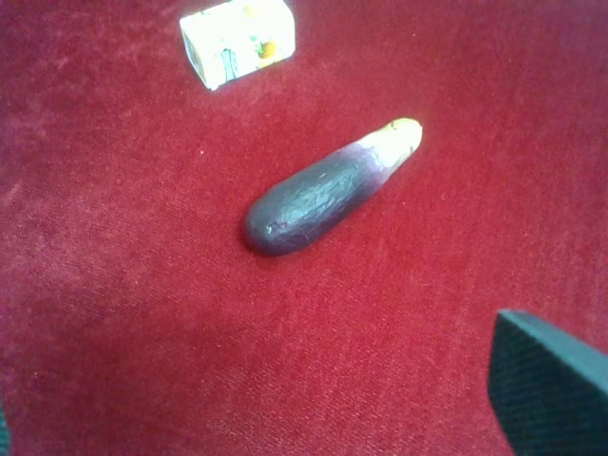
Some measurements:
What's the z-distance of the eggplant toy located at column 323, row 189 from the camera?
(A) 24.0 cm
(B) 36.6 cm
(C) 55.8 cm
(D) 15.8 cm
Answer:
B
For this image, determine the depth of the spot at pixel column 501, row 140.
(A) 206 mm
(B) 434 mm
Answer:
B
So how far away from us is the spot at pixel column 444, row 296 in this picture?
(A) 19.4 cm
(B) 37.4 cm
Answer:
B
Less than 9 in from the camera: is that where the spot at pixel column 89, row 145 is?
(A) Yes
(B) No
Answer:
B
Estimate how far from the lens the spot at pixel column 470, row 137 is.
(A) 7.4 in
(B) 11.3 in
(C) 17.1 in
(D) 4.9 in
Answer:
C
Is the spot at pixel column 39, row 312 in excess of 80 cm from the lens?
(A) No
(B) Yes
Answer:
A
